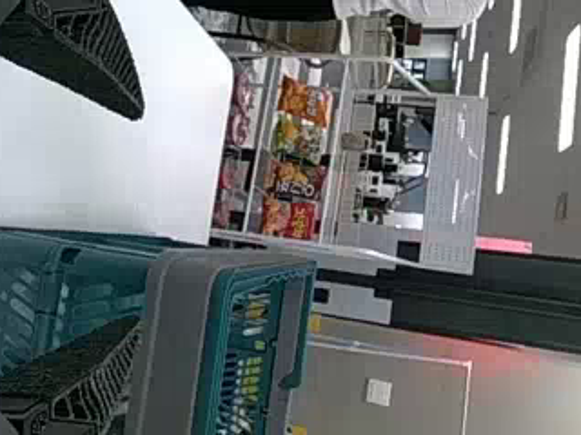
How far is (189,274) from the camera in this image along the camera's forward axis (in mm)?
268

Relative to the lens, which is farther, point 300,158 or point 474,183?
point 300,158

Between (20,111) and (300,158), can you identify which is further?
(300,158)

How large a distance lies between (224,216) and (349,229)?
0.907m

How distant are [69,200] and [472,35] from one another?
28.561ft

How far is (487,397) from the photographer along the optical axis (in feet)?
6.543

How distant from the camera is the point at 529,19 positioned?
5628mm

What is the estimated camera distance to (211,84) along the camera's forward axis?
2.323 ft

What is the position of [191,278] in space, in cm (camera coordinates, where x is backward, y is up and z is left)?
(-26.7, -4.1, 6.7)

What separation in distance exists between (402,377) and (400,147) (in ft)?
20.282

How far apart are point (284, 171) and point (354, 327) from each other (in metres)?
1.101

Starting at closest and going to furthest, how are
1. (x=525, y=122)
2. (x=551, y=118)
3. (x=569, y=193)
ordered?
(x=569, y=193) → (x=551, y=118) → (x=525, y=122)

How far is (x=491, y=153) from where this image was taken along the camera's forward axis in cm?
610.2

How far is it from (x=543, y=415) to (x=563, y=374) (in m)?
0.232

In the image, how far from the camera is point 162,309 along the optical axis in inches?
10.58

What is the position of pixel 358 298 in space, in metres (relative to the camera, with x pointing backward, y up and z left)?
(-2.247, -0.463, -0.391)

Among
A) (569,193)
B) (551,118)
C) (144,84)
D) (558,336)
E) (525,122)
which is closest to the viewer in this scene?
(144,84)

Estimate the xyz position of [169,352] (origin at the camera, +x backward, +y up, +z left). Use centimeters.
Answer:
(-26.5, -9.1, 8.1)

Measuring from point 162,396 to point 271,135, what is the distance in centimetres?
144.2

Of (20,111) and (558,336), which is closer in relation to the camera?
(20,111)

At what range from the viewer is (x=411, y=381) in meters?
2.103

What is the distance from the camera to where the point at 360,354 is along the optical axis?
218.8cm

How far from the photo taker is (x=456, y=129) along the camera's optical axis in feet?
4.872
